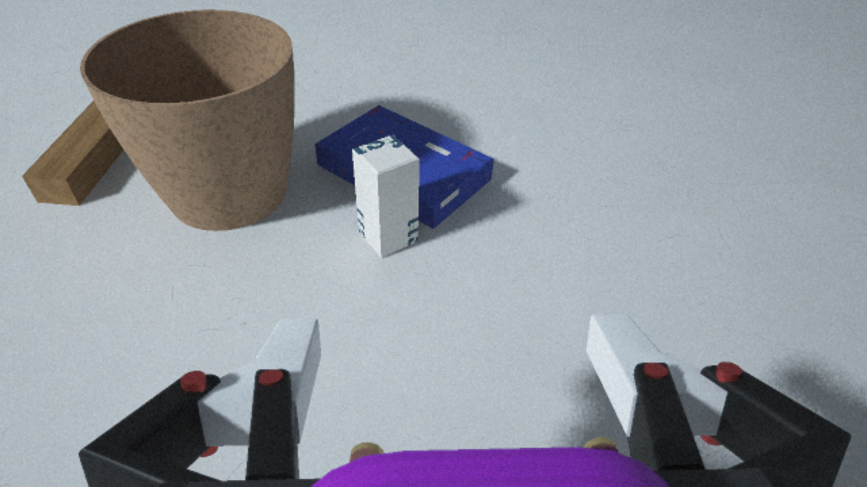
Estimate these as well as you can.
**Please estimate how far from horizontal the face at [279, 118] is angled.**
82°

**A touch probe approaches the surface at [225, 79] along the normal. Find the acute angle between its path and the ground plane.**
10°

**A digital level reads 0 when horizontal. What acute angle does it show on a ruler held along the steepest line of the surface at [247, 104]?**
87°

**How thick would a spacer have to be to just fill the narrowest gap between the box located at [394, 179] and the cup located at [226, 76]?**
3.6 centimeters

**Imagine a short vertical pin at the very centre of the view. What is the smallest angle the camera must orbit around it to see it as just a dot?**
45°

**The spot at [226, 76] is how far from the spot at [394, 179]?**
12.3 centimeters

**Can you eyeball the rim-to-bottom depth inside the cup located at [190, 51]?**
7.5 centimeters

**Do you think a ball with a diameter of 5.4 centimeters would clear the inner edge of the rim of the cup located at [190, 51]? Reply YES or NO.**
YES

